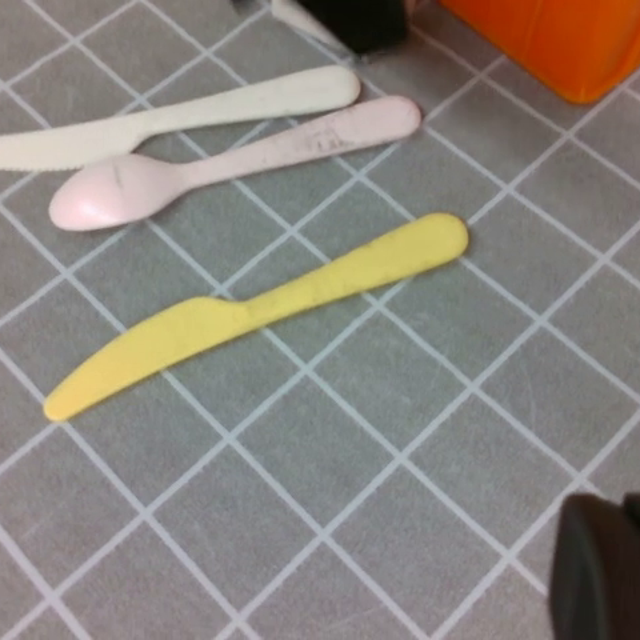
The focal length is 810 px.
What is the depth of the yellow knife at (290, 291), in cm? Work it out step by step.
Physical size ≈ 17.3 cm
Endpoints: (56, 388), (461, 221)
Apparent size = √((461 − 56)² + (388 − 221)²) = 438 px
Depth = focal length × physical size ÷ apparent size = 810 × 17.3 ÷ 438 = 32.0 cm
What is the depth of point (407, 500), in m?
0.287
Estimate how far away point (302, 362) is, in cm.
31.1
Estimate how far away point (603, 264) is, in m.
0.328
